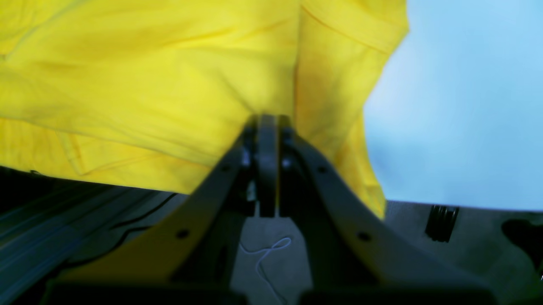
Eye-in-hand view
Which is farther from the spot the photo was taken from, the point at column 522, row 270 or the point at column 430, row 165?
The point at column 522, row 270, it's more distant.
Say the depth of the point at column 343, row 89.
Estimated at 16.5 cm.
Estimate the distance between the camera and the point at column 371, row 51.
That's 16.2 cm.
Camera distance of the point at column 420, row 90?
Approximately 17.1 cm.
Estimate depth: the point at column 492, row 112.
I'd estimate 16.9 cm.
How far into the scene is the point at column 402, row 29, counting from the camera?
It's roughly 15.8 cm from the lens.
